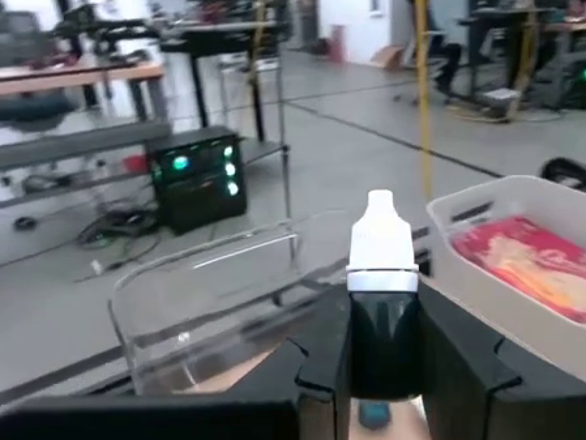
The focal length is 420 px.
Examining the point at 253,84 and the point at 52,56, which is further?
the point at 253,84

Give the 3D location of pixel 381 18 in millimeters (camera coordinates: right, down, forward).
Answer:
(1152, -2592, 5374)

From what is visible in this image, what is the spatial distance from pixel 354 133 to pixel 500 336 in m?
3.687

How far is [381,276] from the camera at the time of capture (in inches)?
3.79

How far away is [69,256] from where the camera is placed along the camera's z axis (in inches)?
87.48

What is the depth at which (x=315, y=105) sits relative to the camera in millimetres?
4677

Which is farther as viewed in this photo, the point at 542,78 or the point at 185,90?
the point at 542,78

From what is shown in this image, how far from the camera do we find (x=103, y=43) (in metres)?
2.725

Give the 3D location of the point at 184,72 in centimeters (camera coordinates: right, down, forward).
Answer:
(-78.0, -107.8, 320.2)

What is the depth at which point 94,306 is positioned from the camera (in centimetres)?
182.2

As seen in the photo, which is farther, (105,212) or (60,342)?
(105,212)

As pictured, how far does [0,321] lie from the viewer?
1802 millimetres

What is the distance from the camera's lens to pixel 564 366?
25.3 cm

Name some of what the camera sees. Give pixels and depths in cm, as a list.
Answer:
- small dark bottle (383, 307): 9.2 cm

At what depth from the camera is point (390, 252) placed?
0.098 m

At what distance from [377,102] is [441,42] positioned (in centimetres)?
88.0

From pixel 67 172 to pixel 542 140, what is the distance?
3.355 meters

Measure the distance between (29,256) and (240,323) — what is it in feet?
7.637
